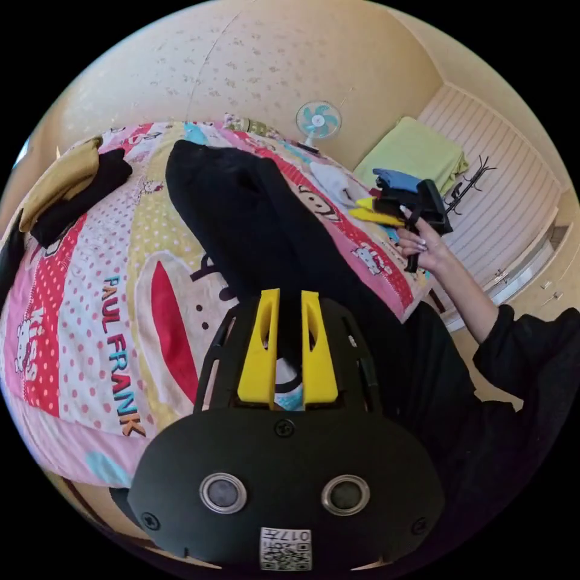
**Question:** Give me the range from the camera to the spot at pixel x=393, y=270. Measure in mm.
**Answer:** 406

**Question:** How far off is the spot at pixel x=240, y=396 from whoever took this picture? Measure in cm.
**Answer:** 6.1

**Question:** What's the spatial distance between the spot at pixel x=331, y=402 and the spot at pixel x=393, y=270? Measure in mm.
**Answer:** 441

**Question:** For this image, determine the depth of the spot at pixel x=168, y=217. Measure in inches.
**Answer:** 8.7

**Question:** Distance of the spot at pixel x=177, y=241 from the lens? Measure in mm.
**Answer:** 203

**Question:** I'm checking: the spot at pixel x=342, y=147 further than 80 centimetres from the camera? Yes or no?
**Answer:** Yes.

